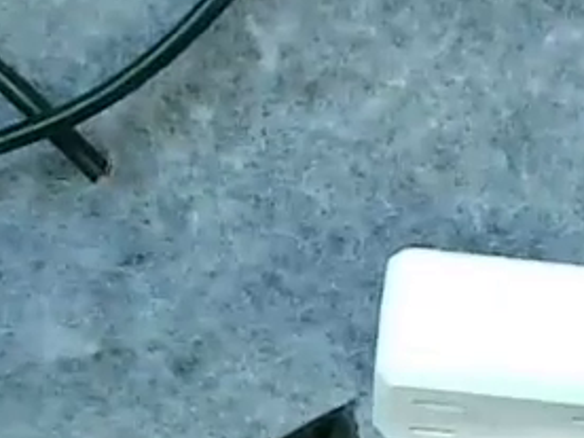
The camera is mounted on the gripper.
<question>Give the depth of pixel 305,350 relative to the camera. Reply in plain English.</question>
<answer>I'd say 15.7 centimetres.</answer>
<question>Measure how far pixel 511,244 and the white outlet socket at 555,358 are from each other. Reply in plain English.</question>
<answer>It's about 2.7 centimetres.</answer>
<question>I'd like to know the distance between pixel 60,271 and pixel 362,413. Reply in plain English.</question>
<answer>Looks like 5.4 centimetres.</answer>
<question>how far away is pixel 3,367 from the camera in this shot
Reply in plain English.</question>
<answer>Roughly 16.6 centimetres.</answer>
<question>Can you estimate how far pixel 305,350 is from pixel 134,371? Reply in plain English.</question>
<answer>Looks like 2.9 centimetres.</answer>
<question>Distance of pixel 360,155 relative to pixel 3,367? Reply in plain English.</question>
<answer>~7.1 centimetres</answer>
